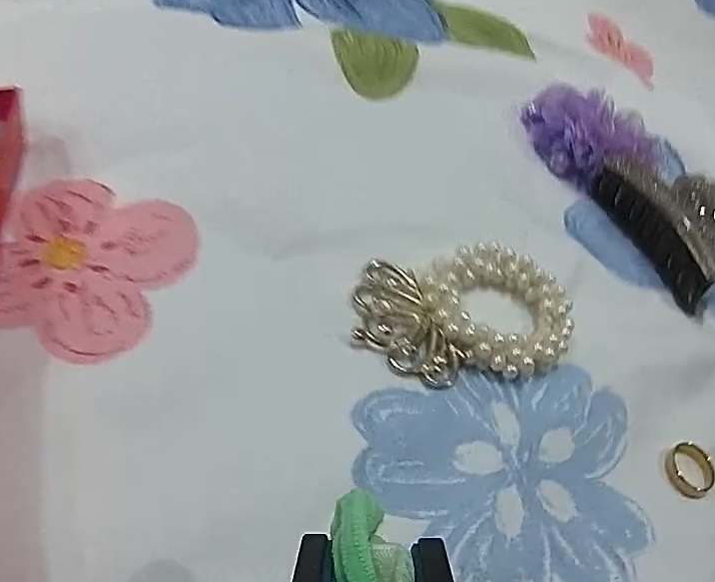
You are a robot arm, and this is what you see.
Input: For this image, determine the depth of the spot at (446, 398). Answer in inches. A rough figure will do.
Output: 8in
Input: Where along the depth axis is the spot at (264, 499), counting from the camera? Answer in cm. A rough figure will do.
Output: 16cm
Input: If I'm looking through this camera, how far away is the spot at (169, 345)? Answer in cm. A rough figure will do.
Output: 18cm
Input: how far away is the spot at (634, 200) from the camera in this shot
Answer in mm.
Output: 300mm
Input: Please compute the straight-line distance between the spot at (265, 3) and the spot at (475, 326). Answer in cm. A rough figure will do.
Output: 23cm
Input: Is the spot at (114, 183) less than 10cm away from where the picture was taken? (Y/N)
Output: N
